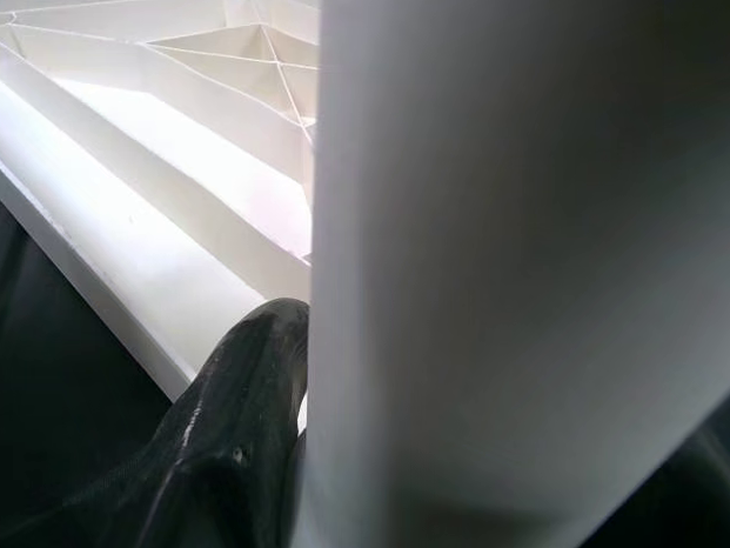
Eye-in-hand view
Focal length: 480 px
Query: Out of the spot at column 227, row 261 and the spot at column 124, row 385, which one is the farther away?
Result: spot at column 227, row 261
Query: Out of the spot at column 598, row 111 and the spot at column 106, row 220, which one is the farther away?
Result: spot at column 106, row 220
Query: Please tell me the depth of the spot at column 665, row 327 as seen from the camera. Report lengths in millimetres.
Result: 101
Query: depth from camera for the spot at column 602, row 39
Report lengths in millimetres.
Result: 102
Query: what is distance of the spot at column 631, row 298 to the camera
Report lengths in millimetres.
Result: 100
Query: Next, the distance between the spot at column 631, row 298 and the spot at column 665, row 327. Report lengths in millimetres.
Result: 10
